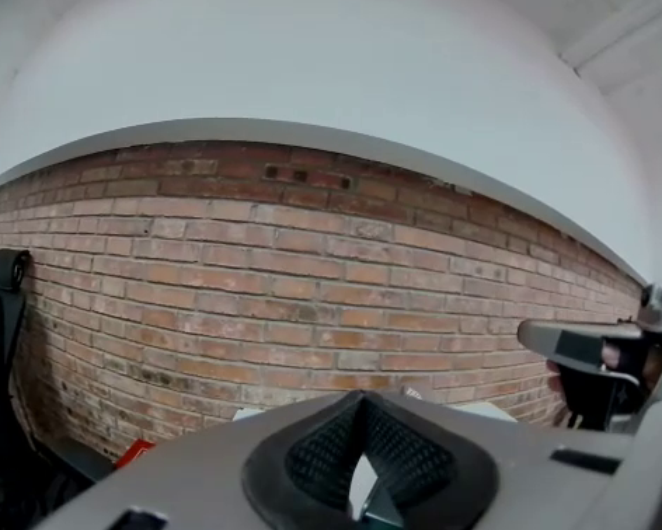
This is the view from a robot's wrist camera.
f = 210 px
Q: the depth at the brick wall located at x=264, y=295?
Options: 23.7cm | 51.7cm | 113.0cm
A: 51.7cm
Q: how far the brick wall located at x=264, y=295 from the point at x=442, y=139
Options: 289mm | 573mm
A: 573mm
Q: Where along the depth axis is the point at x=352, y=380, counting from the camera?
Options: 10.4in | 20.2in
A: 20.2in
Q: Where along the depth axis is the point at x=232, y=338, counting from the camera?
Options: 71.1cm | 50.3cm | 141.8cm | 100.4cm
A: 50.3cm
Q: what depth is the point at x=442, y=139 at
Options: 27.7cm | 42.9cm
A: 42.9cm
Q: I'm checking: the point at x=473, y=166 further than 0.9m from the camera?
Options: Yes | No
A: No
